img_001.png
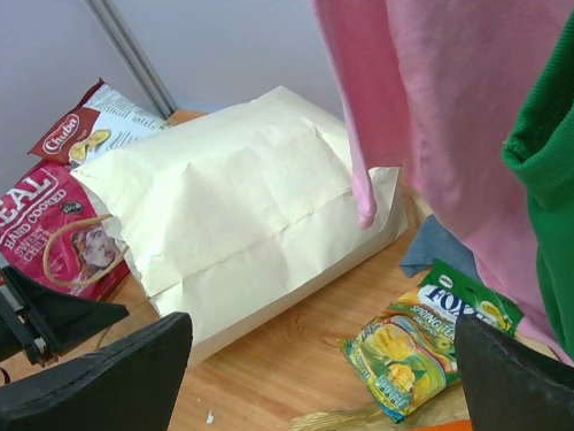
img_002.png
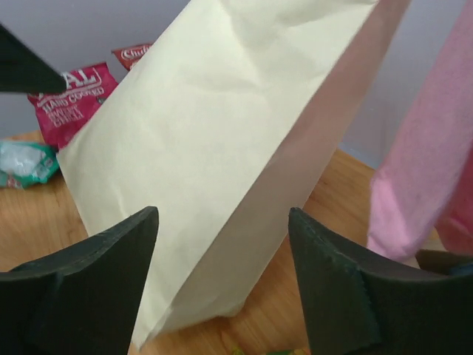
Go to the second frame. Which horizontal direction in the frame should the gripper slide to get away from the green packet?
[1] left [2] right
[2]
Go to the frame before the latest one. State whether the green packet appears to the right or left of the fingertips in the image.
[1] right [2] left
[1]
